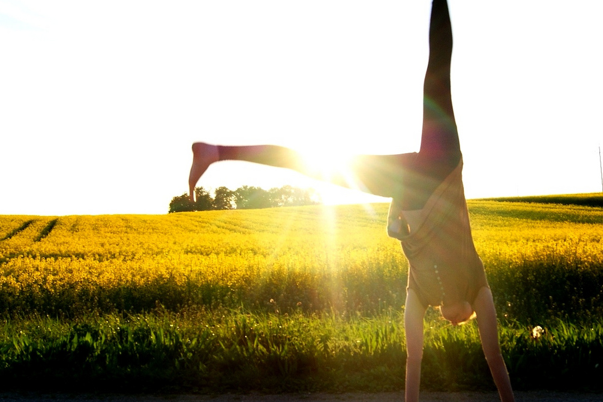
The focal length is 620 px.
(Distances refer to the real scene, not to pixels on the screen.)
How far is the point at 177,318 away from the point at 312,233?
1577 centimetres

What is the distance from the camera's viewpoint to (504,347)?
495cm

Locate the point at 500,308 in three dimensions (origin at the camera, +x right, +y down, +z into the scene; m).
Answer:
(2.81, 1.51, 8.64)

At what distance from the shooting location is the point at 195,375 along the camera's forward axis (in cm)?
473

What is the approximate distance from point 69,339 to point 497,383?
3.88 m

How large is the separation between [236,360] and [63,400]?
128 cm

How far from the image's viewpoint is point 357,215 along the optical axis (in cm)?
3493

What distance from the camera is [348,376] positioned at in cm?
462

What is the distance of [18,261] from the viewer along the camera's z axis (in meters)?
14.4

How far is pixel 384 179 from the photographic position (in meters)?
3.30

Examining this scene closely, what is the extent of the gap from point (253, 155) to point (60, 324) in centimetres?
493

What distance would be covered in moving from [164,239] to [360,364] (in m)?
16.8

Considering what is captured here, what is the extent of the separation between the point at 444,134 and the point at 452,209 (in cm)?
43

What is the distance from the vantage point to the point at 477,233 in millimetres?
19192

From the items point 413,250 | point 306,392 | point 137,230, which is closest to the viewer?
point 413,250

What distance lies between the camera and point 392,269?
1058 centimetres

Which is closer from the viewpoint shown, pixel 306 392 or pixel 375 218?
pixel 306 392

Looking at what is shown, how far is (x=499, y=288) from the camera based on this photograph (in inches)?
383

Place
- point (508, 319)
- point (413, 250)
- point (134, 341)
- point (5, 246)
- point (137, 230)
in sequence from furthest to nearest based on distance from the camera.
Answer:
point (137, 230) > point (5, 246) > point (508, 319) > point (134, 341) > point (413, 250)

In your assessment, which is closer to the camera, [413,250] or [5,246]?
[413,250]

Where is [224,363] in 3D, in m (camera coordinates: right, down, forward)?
(-0.61, 1.29, 4.92)

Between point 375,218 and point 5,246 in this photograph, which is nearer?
point 5,246

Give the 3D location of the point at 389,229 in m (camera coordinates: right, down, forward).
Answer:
(0.49, 0.16, 3.48)
